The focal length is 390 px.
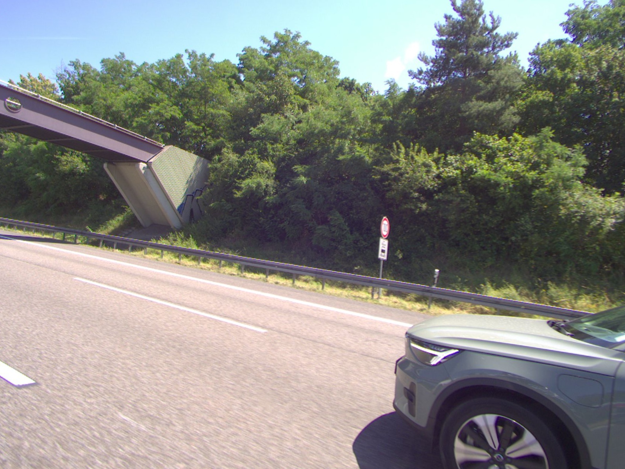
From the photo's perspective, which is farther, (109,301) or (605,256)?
(605,256)

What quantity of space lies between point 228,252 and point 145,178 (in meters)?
7.60

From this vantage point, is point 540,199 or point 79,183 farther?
point 79,183

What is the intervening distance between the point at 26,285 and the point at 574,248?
1813 cm

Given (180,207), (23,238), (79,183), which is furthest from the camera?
(79,183)

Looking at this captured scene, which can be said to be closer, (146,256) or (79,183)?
(146,256)

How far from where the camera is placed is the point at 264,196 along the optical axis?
21665mm

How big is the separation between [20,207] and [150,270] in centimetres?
2919

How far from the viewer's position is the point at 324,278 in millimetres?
14431

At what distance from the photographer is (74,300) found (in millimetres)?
7023

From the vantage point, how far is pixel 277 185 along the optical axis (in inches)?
875

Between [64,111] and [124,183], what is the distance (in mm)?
7102

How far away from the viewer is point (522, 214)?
16.4 m

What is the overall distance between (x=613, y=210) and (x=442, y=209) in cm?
588

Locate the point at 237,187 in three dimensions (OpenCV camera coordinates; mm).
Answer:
(-4476, -2717, 22924)

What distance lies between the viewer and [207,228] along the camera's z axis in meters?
23.4

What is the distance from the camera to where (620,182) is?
18.3 metres

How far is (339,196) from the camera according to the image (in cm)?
2049

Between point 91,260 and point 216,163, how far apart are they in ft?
41.3

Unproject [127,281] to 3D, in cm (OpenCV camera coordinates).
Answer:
(-511, 123, 1039)

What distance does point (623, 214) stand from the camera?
14.4m

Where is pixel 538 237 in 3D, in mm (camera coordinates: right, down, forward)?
(8653, 108, 15149)

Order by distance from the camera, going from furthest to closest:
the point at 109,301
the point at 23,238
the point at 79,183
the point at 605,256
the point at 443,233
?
the point at 79,183
the point at 23,238
the point at 443,233
the point at 605,256
the point at 109,301
